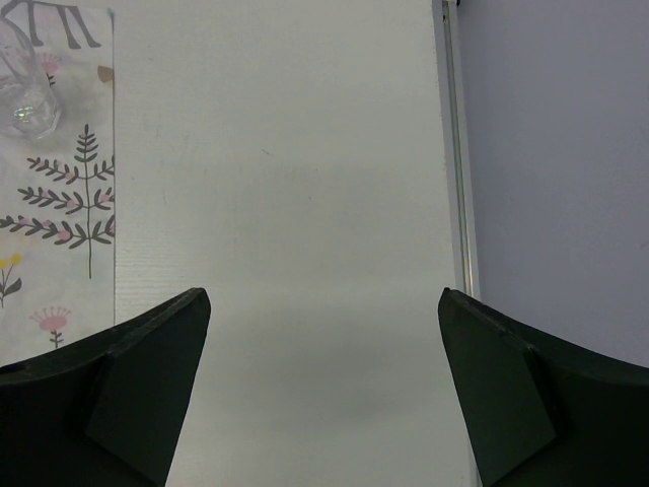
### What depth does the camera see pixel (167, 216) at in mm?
314 millimeters

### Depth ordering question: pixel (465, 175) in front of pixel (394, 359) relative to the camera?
no

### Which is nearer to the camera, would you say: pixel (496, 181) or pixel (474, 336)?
pixel (474, 336)

